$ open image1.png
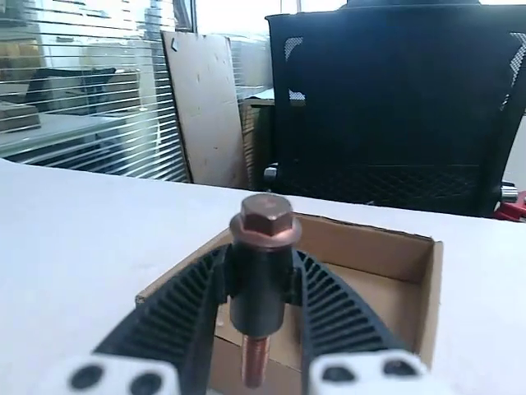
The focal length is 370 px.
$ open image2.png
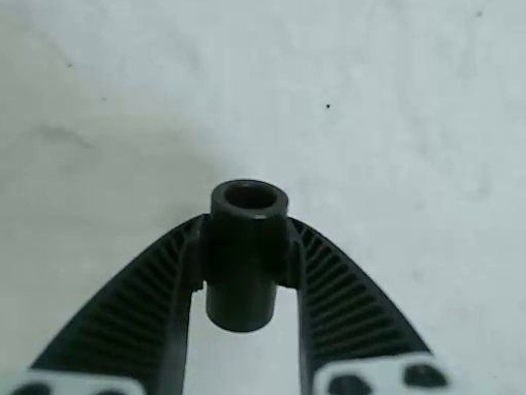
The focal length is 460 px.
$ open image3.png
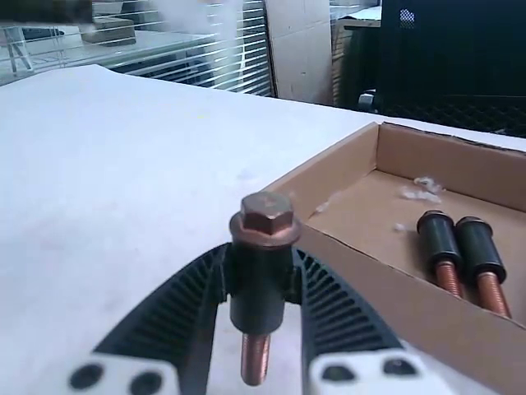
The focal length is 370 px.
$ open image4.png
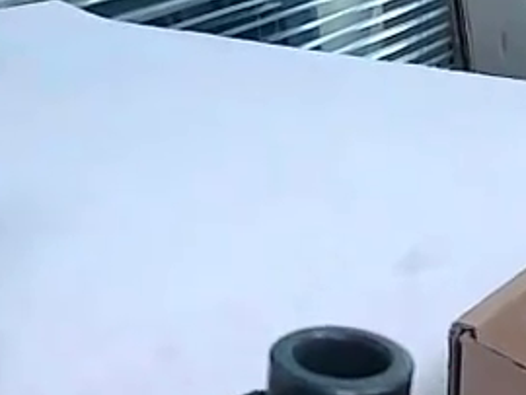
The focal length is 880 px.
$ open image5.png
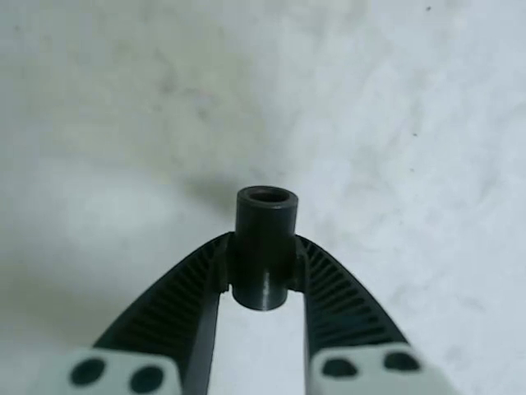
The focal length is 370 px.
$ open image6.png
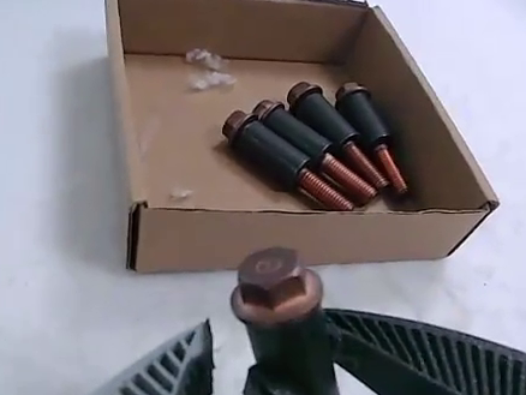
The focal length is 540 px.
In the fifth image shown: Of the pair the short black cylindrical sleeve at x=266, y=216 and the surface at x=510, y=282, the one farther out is the surface at x=510, y=282.
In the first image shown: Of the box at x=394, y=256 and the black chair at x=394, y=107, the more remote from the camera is the black chair.
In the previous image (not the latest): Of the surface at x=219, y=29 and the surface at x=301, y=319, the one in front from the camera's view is the surface at x=219, y=29.
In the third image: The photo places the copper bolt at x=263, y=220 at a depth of 100 mm.
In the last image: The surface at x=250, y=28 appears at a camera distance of 347 mm.
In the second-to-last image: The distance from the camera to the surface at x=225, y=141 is 132 mm.
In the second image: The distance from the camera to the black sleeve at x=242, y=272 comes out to 120 mm.
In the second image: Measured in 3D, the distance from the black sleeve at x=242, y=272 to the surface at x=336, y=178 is 45 mm.
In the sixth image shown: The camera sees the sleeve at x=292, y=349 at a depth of 115 mm.
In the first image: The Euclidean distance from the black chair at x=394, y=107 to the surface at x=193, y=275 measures 661 mm.
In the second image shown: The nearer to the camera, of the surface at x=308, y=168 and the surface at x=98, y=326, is the surface at x=98, y=326.
